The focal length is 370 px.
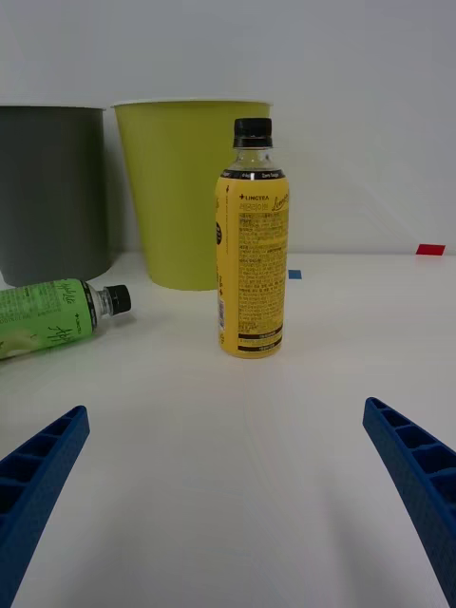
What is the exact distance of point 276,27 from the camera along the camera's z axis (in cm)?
51.0

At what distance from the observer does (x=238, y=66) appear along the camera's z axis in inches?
21.00

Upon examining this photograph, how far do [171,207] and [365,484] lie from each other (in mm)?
356

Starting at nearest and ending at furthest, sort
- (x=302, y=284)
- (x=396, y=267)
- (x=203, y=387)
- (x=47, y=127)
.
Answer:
(x=203, y=387)
(x=47, y=127)
(x=302, y=284)
(x=396, y=267)

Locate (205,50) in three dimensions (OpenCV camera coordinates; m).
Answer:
(-0.030, -0.363, 0.527)

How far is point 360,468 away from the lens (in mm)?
240

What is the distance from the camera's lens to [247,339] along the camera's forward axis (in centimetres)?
34.4

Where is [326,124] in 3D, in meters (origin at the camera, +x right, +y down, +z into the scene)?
(0.151, -0.274, 0.563)

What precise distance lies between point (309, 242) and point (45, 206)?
0.415 meters

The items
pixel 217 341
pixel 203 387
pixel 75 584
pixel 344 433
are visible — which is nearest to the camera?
pixel 75 584

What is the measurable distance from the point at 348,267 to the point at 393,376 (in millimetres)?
289

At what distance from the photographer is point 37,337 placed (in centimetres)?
35.0

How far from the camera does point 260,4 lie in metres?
0.499

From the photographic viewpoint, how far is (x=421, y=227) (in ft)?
2.045

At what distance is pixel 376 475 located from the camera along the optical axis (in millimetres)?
236

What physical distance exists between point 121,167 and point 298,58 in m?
0.310

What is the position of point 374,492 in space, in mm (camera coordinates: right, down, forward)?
(90, 114, 225)

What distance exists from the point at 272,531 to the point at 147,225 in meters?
0.386

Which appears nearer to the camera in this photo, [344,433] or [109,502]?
[109,502]

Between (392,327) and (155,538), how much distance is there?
32.2cm

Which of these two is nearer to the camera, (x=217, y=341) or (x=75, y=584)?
(x=75, y=584)

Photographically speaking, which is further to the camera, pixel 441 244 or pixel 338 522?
pixel 441 244

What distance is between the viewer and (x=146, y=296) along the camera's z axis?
491 millimetres
